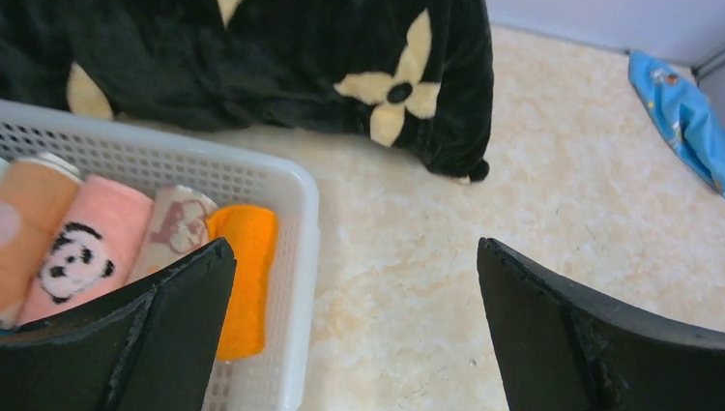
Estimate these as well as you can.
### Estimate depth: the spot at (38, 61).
0.347 metres.

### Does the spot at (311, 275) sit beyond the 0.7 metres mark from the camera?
No.

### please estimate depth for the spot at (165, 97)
0.394 metres.

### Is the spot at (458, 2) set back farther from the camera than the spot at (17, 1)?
Yes.

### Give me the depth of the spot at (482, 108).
0.483 metres.

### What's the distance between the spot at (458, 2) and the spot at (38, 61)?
0.397 metres.

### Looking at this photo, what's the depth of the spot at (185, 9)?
0.346 metres.

